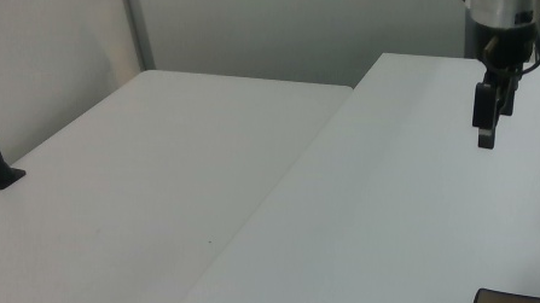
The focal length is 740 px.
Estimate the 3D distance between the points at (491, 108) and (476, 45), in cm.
8.5
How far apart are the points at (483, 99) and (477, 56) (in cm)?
6.0
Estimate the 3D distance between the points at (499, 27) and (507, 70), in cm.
8.4
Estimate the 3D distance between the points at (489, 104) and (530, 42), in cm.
9.3
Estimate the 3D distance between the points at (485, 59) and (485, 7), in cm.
7.2
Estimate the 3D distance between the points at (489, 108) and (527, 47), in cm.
8.8
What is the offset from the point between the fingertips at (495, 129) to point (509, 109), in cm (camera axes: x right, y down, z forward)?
2.4, -3.3, 2.0
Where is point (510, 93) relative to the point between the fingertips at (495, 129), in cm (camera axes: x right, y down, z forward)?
2.2, -5.2, 0.4
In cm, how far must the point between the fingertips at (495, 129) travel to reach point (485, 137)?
6.0
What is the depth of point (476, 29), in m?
0.945
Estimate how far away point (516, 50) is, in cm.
93.1
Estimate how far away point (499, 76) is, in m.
0.954
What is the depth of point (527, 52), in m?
0.943
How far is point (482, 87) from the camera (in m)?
0.942
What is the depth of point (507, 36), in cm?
91.7
